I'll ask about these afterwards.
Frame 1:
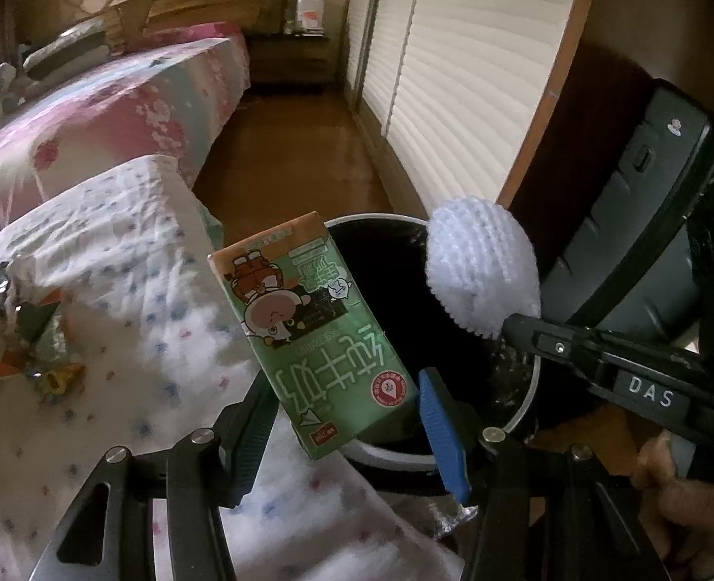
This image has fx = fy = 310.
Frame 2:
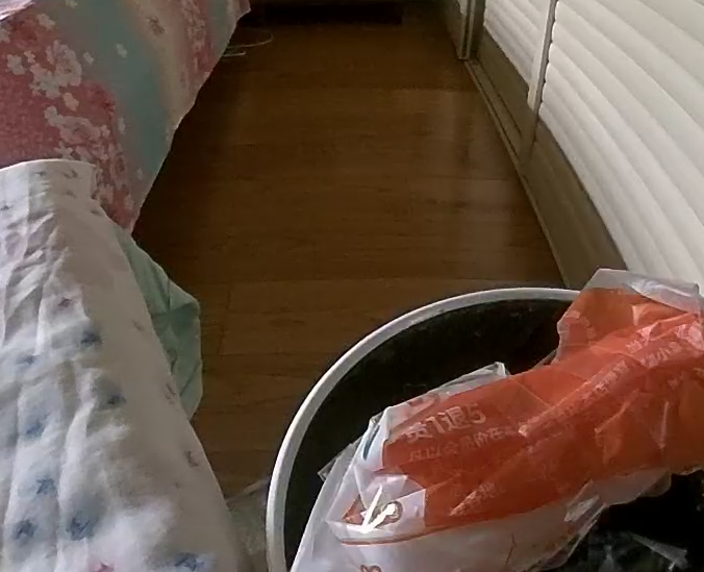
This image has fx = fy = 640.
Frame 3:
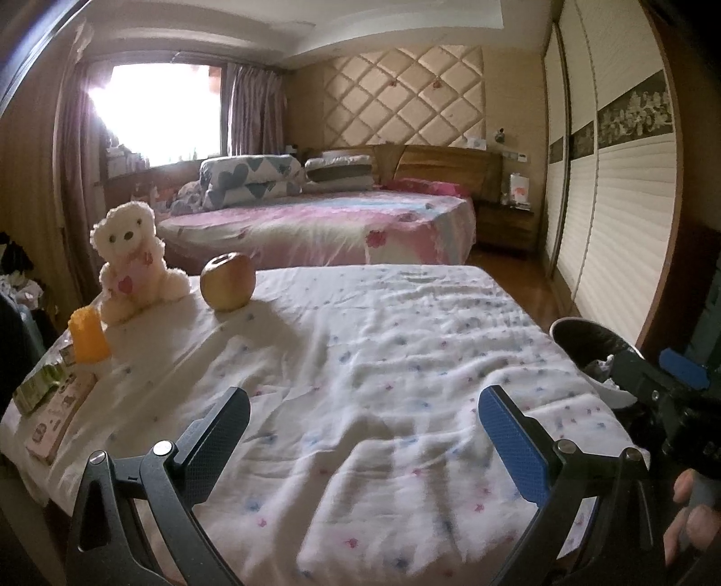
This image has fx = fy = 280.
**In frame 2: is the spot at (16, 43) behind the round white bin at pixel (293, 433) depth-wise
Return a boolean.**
true

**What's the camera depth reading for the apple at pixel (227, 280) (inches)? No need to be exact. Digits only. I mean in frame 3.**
14

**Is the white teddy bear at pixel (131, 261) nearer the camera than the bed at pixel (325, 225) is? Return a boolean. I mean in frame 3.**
true

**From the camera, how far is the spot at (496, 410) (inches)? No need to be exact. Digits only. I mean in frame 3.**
4

